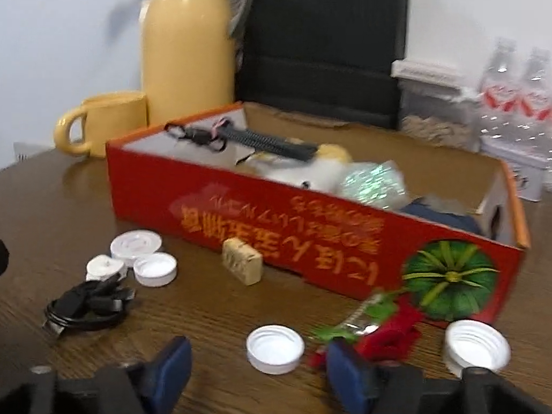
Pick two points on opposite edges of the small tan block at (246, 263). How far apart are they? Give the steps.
Actual size ≈ 3.6 cm
Endpoints: (223, 243), (261, 276)
Size in pixels = sqrt((261 - 223)^2 + (276 - 243)^2) = 50 px
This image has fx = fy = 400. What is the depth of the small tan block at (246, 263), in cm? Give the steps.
Distance = focal length * actual size / size in pixels = 400 * 3.6 / 50 = 28.8 cm
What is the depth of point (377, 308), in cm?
19.6
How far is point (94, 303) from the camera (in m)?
0.231
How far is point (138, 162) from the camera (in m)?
0.304
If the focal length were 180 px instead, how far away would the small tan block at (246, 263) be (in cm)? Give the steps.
Distance = focal length * actual size / size in pixels = 180 * 3.6 / 50 = 13.0 cm
